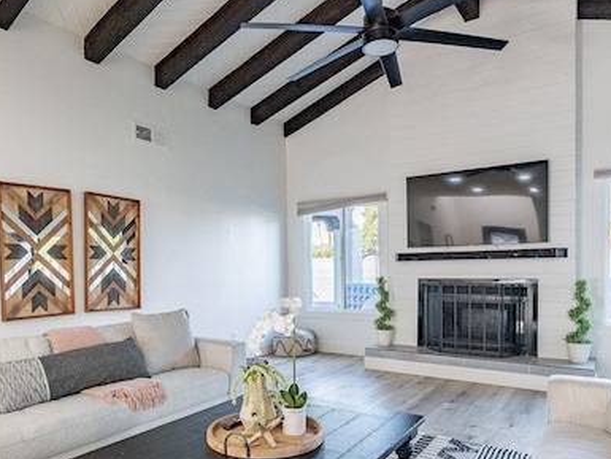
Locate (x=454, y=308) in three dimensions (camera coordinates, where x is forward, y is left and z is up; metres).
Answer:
(5.33, -1.62, -0.87)

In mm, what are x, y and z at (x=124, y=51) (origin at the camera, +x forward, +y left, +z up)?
(4692, 1758, 1714)

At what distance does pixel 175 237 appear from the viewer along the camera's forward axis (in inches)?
204

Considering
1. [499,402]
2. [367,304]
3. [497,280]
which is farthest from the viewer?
[367,304]

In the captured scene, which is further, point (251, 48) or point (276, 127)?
point (276, 127)

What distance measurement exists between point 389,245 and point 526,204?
1.62 m

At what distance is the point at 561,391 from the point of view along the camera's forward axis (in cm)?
244

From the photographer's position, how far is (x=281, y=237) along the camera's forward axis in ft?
22.4

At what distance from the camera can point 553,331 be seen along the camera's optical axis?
4.86 m

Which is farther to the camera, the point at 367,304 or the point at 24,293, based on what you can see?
the point at 367,304

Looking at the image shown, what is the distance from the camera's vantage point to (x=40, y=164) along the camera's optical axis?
396 cm

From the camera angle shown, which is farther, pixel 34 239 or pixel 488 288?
pixel 488 288

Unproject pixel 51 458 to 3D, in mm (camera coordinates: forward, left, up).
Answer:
(2521, 1369, -1231)

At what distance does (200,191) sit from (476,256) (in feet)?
10.3

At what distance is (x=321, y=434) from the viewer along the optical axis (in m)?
2.10

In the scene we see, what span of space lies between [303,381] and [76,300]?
2.34 m

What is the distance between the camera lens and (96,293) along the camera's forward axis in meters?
4.29

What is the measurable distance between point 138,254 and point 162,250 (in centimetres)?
32

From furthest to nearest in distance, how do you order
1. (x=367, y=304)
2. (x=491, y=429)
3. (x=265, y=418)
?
(x=367, y=304) > (x=491, y=429) > (x=265, y=418)

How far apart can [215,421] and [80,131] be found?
3.11 metres

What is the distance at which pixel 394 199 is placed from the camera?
19.2 feet

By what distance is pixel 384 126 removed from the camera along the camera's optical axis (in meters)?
6.25

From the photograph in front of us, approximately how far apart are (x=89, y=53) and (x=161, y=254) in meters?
2.00
